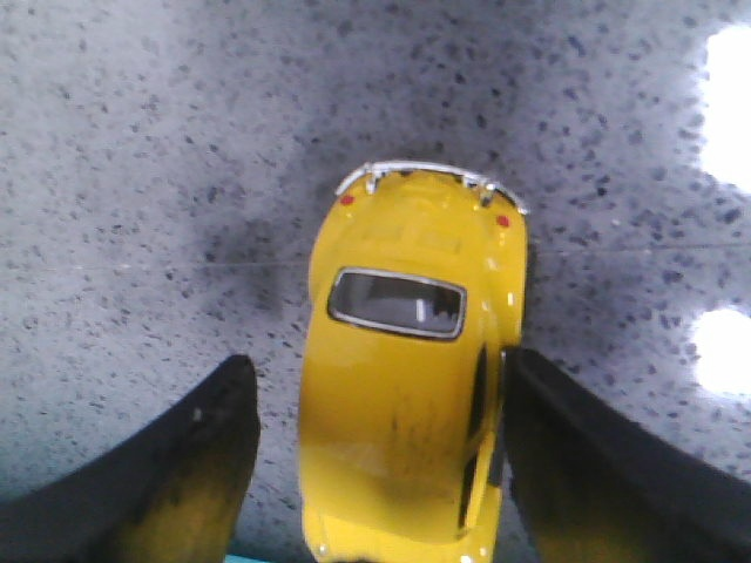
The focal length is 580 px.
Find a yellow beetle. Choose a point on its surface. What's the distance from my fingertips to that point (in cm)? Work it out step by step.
Where the fingertips would meet: at (374, 422), depth ≈ 11.6 cm
Yellow beetle: at (418, 260), depth ≈ 10.9 cm
Forward = object depth - fingertip depth = 10.9 - 11.6 = -0.7 cm
Right of the fingertips ≈ 0.8 cm
Down from the fingertips ≈ -3.3 cm
Distance = sqrt(forward^2 + right^2 + down^2) = sqrt((-0.7)^2 + 0.8^2 + (-3.3)^2) = 3.5 cm
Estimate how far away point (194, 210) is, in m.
0.152
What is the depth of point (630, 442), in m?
0.083
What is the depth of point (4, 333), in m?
0.188
